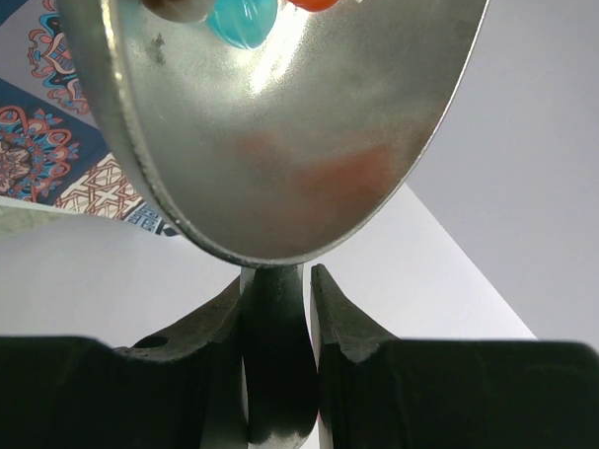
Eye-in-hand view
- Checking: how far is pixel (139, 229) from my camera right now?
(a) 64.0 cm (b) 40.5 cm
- b
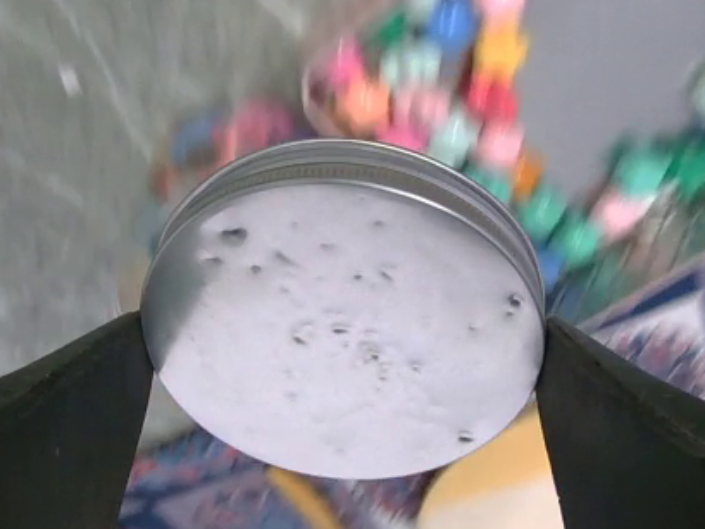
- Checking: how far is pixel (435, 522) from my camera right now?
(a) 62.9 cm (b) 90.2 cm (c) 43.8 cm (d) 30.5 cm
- c
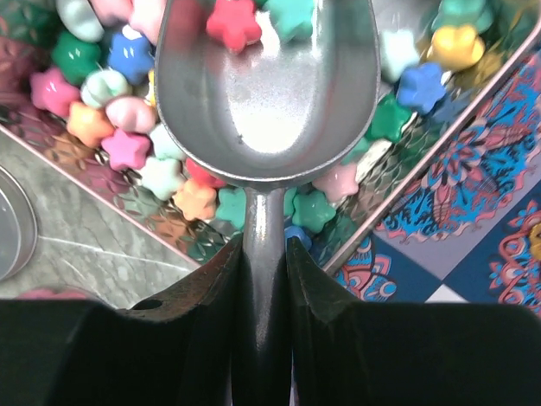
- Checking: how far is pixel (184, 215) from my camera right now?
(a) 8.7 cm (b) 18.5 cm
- b
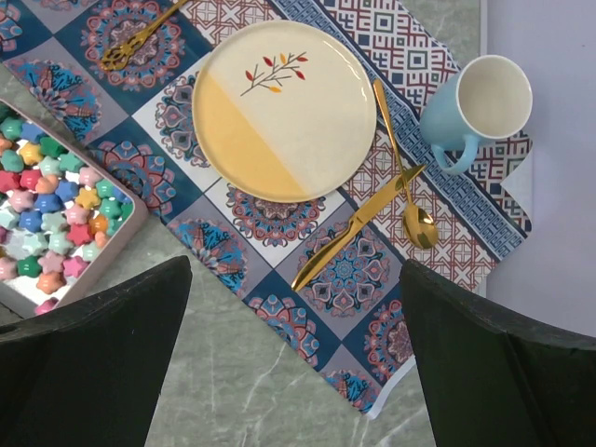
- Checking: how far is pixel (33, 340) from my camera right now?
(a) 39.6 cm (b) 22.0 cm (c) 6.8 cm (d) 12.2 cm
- c
